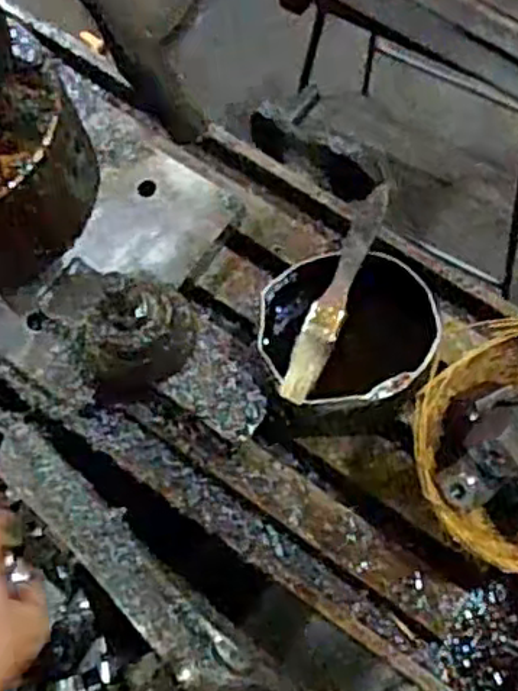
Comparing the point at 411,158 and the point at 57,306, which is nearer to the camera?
the point at 57,306

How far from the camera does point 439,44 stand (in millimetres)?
1036

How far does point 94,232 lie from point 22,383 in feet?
0.371

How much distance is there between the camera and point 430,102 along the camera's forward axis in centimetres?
164.9

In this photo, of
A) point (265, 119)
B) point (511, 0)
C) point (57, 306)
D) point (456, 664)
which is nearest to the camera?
point (456, 664)

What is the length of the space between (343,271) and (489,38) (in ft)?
2.038

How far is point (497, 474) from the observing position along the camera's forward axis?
46.4 cm

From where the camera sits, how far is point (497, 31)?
39.15 inches

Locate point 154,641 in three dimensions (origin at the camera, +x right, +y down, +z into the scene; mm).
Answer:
(-60, 170, 490)

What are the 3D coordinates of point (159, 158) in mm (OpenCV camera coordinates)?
(-70, -132, 607)

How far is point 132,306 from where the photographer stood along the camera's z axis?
0.478m

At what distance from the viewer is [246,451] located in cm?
54.7

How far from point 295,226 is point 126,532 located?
0.796 ft

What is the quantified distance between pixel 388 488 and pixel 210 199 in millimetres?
232

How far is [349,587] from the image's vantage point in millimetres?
524

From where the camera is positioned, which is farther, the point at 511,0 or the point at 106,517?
the point at 511,0

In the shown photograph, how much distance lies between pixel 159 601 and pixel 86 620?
0.489 feet

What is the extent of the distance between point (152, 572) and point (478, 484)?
0.199 m

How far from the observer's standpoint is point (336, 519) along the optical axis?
52.3 centimetres

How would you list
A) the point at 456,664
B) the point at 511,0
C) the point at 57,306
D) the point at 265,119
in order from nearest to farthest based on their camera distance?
the point at 456,664 → the point at 57,306 → the point at 265,119 → the point at 511,0

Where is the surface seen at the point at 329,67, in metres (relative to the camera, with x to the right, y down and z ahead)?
(0.136, -0.534, 1.629)

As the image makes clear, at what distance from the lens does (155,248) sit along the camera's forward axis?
582 mm
